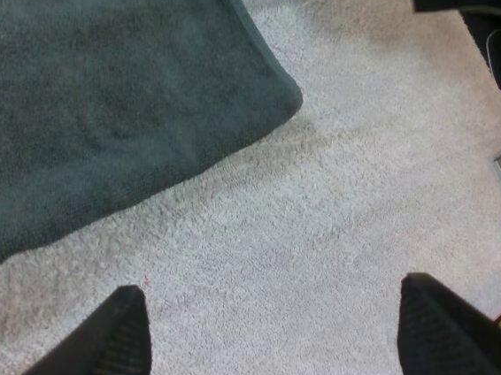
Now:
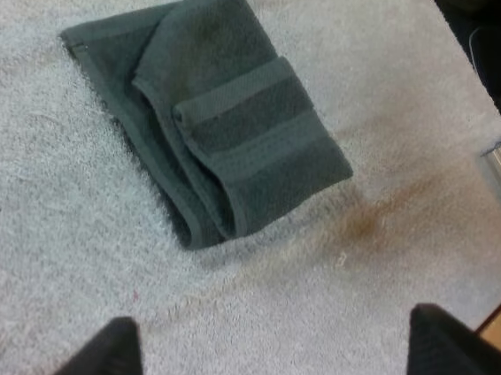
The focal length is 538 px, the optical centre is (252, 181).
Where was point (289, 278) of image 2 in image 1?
[298, 273]
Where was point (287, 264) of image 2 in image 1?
[297, 260]
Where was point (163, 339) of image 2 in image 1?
[173, 327]
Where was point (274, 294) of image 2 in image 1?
[283, 288]
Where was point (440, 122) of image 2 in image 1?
[455, 124]
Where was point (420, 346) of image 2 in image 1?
on the gripper
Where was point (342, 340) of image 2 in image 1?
[349, 336]
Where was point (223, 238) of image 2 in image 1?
moved
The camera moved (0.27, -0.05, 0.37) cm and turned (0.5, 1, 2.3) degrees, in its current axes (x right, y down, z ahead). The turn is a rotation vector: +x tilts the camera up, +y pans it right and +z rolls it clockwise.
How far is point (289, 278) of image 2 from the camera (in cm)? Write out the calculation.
Same point in image 1: (298, 273)
Lens distortion: small
Without the rotation = (298, 273) rotated by (-0.5, -1, -2.3) degrees = (292, 276)
Shift in x = 292 - 289 = 3 px, too small to triangulate
Estimated depth ~ 37.3 cm
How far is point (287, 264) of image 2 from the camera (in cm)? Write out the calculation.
Same point in image 1: (297, 260)
Lens distortion: small
Without the rotation = (297, 260) rotated by (-0.5, -1, -2.3) degrees = (291, 263)
Shift in x = 291 - 287 = 4 px, too small to triangulate
Estimated depth ~ 37.6 cm
